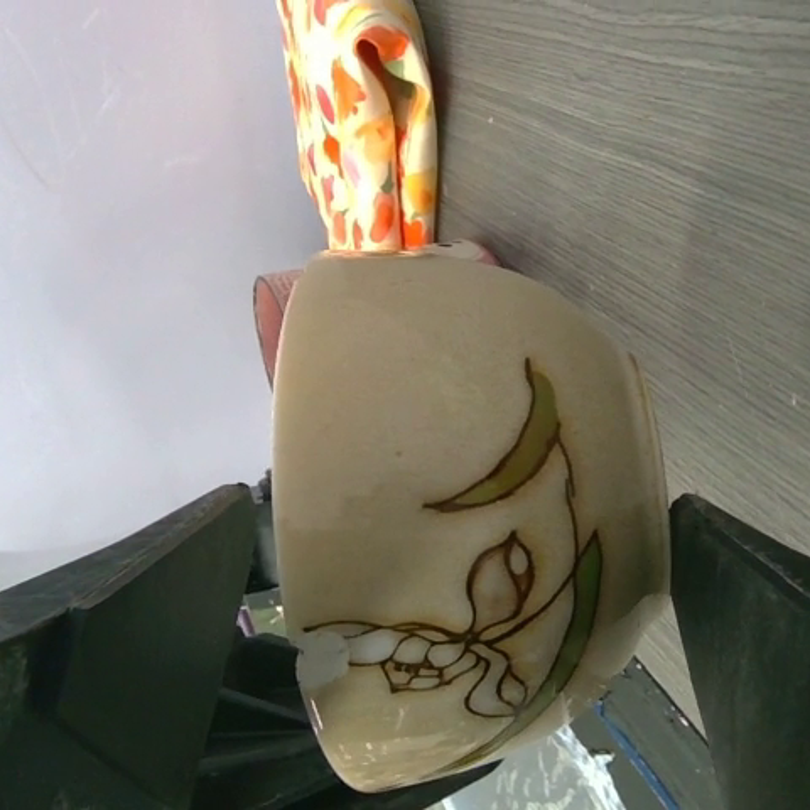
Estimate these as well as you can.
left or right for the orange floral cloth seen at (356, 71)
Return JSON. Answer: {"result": "left"}
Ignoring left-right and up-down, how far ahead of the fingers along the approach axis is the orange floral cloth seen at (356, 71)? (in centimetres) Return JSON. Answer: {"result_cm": 27.4}
